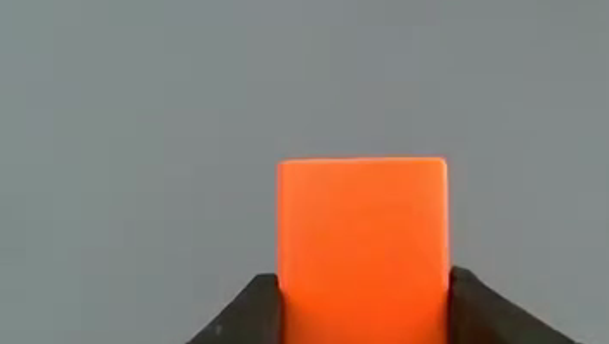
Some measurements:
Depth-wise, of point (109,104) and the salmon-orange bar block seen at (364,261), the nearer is the salmon-orange bar block seen at (364,261).
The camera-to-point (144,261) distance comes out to 18.8cm.
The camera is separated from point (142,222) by 18.8cm.
